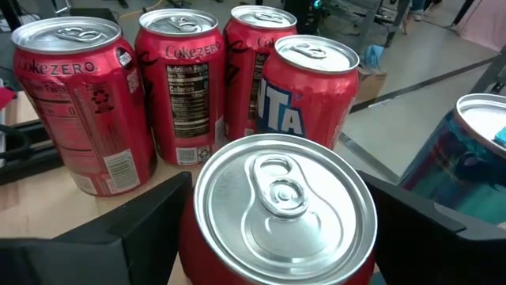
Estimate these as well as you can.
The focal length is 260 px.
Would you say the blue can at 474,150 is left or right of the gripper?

Right, I think.

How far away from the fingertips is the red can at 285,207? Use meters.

0.037 m, roughly.

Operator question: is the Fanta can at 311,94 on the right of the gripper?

yep

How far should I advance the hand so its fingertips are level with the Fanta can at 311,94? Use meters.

Something like 0.054 m.

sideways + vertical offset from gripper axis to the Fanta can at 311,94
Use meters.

Move 0.024 m to the right and 0.028 m up.

